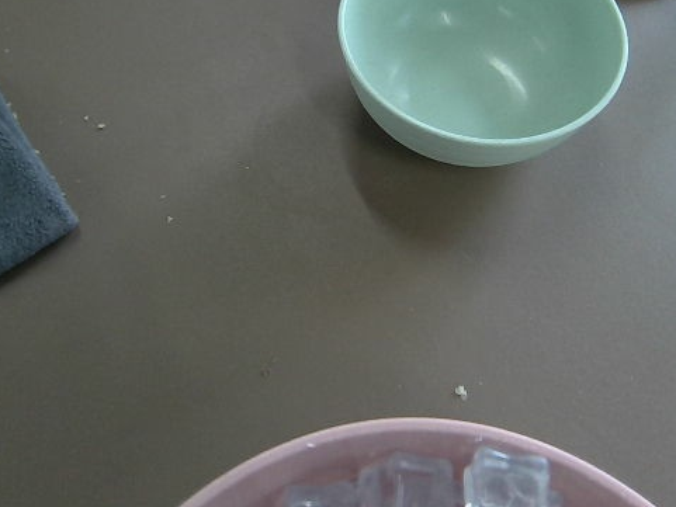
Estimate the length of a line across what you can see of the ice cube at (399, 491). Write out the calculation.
Real size ≈ 2.8 cm
Edges: (359, 491), (456, 491)
Size in the image = 456 − 359 = 97 px
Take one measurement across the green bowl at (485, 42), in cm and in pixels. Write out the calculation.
Real size ≈ 13.2 cm
Edges: (340, 45), (627, 45)
Size in the image = 627 − 340 = 287 px
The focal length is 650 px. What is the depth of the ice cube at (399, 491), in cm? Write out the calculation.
Depth = focal length × real size ÷ size in the image = 650 × 2.8 ÷ 97 = 18.8 cm
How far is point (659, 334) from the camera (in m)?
0.294
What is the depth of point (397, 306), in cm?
29.9
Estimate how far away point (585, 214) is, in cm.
32.2
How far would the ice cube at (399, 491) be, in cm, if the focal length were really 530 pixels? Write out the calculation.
Depth = focal length × real size ÷ size in the image = 530 × 2.8 ÷ 97 = 15.3 cm
